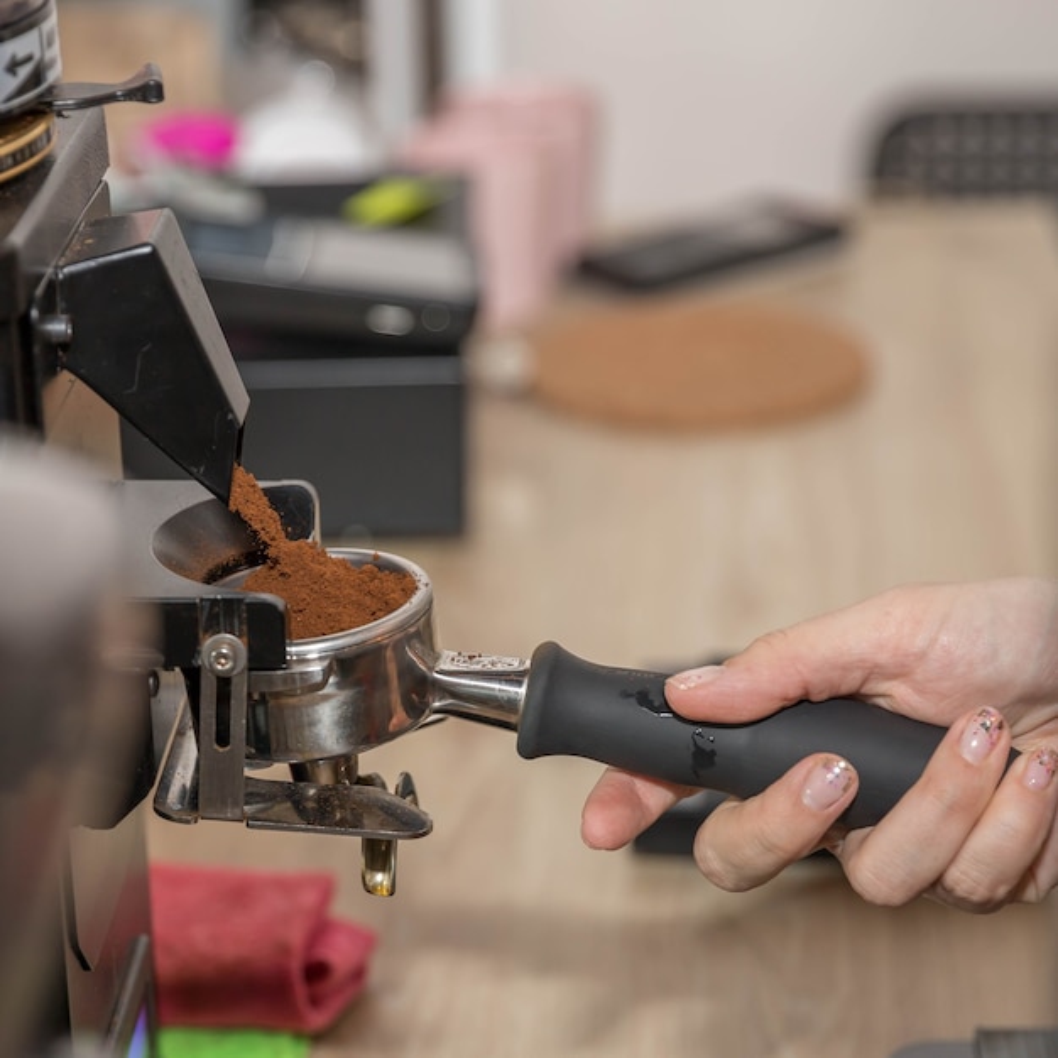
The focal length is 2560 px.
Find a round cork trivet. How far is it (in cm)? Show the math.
Location: (697, 365)
Edge pixels: (538, 362), (866, 365)
Apparent span = sqrt((866 - 538)^2 + (365 - 362)^2) = 328 px
Physical span ≈ 18.3 cm
Depth = focal length * physical span / apparent span = 2560 * 18.3 / 328 = 142.8 cm
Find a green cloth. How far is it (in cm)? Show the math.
Location: (230, 1043)
Edge pixels: (159, 1041), (308, 1045)
Apparent span = sqrt((308 - 159)^2 + (1045 - 1041)^2) = 149 px
Physical span ≈ 5.1 cm
Depth = focal length * physical span / apparent span = 2560 * 5.1 / 149 = 87.6 cm
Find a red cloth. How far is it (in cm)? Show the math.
Location: (252, 948)
Edge pixels: (154, 928), (365, 974)
Apparent span = sqrt((365 - 154)^2 + (974 - 928)^2) = 216 px
Physical span ≈ 7.5 cm
Depth = focal length * physical span / apparent span = 2560 * 7.5 / 216 = 88.9 cm
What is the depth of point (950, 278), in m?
1.61
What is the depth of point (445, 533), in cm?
120.8
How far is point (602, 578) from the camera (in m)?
1.19
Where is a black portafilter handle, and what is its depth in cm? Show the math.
Location: (714, 747)
Edge pixels: (524, 707), (1011, 758)
Apparent span = sqrt((1011 - 524)^2 + (758 - 707)^2) = 490 px
Physical span ≈ 14.5 cm
Depth = focal length * physical span / apparent span = 2560 * 14.5 / 490 = 75.8 cm
